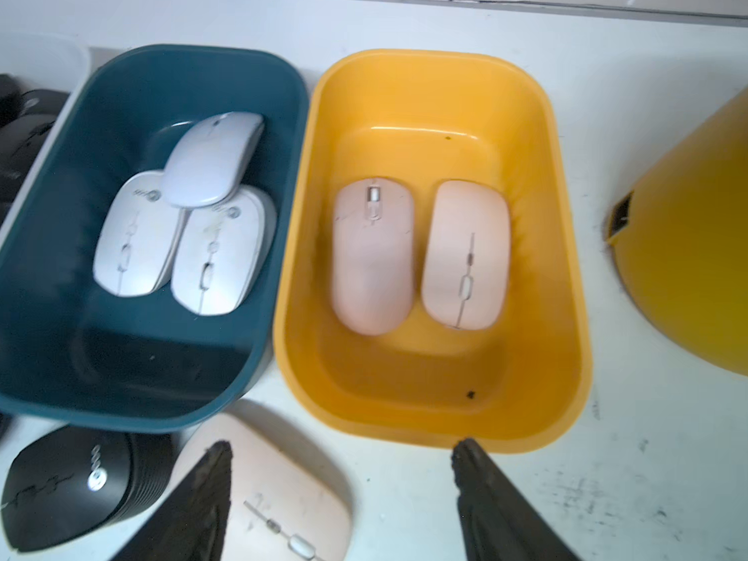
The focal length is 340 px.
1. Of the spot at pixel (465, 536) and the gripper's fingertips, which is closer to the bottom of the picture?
The spot at pixel (465, 536) is nearer the bottom of the picture than the gripper's fingertips.
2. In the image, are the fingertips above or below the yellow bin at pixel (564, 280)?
In the image, the fingertips are below the yellow bin at pixel (564, 280).
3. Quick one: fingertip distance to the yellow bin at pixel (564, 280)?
About 16.2 cm straight-line.
